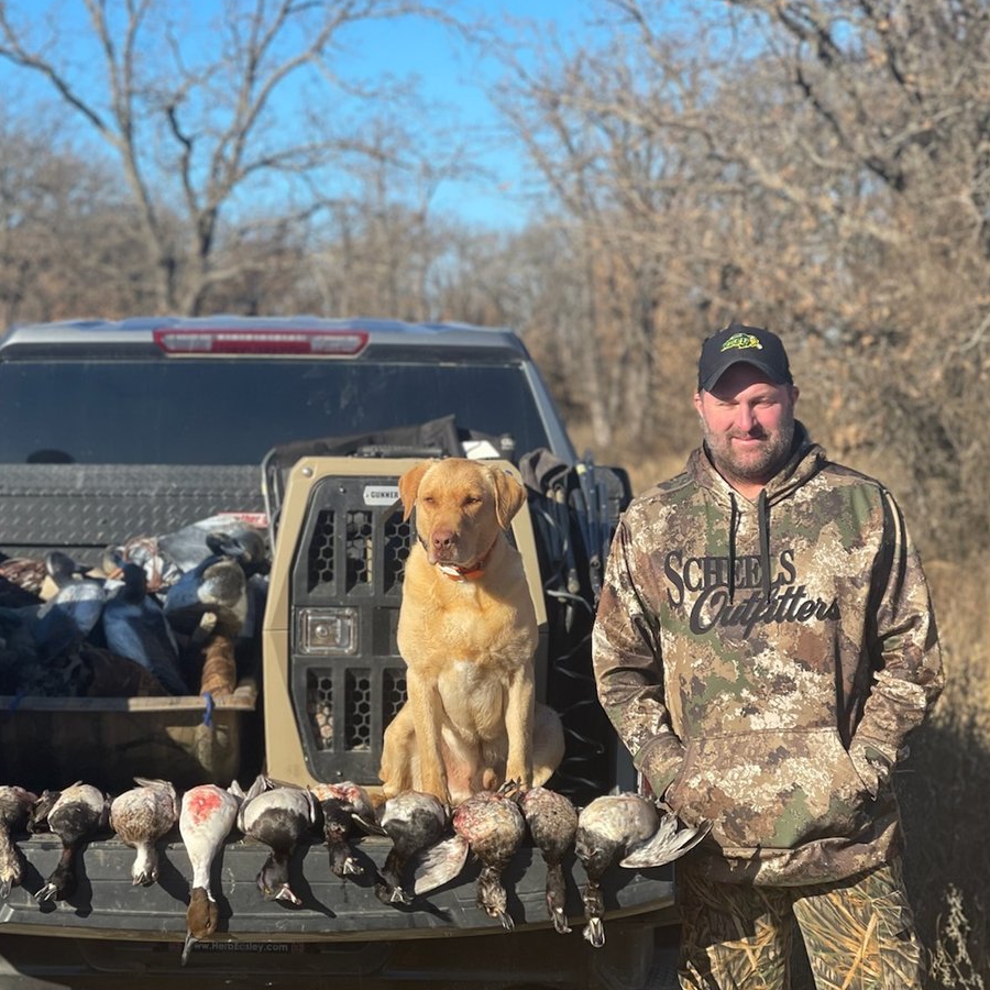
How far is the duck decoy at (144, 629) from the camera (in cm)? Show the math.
Opposite edges: (124, 564), (179, 695)
Actual size: about 34.7 cm
Size in the image = sqrt((179 - 124)^2 + (695 - 564)^2) = 142 px
Focal length: about 1460 px
Depth = focal length * actual size / size in the image = 1460 * 34.7 / 142 = 356.8 cm
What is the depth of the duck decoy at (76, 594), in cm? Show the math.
Opposite edges: (45, 559), (106, 601)
Actual size: about 18.7 cm
Size in the image = sqrt((106 - 45)^2 + (601 - 559)^2) = 74 px
Depth = focal length * actual size / size in the image = 1460 * 18.7 / 74 = 368.9 cm
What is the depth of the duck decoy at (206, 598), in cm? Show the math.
Opposite edges: (206, 559), (206, 639)
Actual size: about 19.8 cm
Size in the image = 639 - 559 = 80 px
Depth = focal length * actual size / size in the image = 1460 * 19.8 / 80 = 361.4 cm
